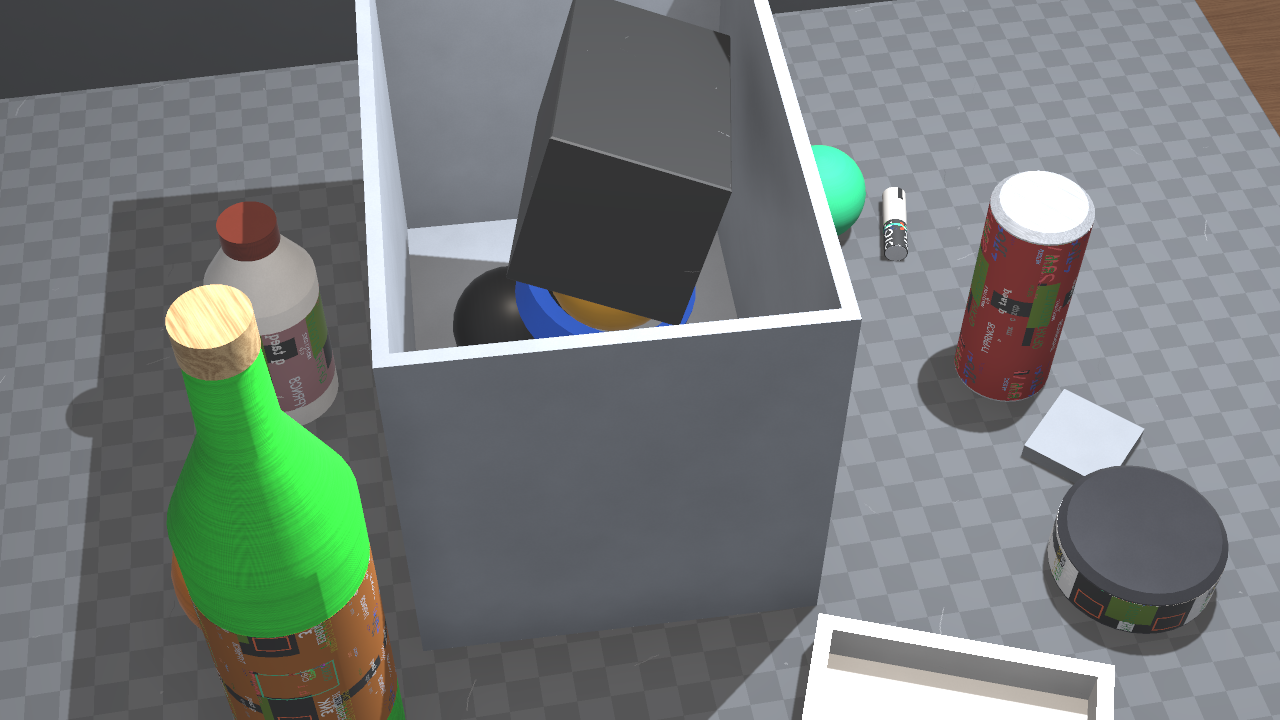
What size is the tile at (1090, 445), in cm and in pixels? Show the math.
True size ≈ 4.9 cm
Edge pixels: (1042, 421), (1124, 463)
Size in pixels = √((1124 - 1042)² + (463 - 421)²) = 92 px
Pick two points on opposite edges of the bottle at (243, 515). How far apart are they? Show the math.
True size ≈ 7.4 cm
Edge pixels: (168, 531), (358, 491)
Size in pixels = √((358 - 168)² + (531 - 491)²) = 194 px
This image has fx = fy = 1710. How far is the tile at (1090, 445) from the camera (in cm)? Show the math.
Distance from the camera = focal length × true size / size in pixels = 1710 × 4.9 / 92 = 91.1 cm
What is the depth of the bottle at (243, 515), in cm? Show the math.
Distance from the camera = focal length × true size / size in pixels = 1710 × 7.4 / 194 = 65.2 cm
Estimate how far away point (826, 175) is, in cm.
99.4
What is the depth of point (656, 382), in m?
0.714
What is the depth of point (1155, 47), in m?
1.155
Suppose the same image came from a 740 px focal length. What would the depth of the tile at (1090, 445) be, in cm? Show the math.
Distance from the camera = focal length × true size / size in pixels = 740 × 4.9 / 92 = 39.4 cm
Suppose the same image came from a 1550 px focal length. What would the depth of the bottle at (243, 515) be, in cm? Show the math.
Distance from the camera = focal length × true size / size in pixels = 1550 × 7.4 / 194 = 59.1 cm
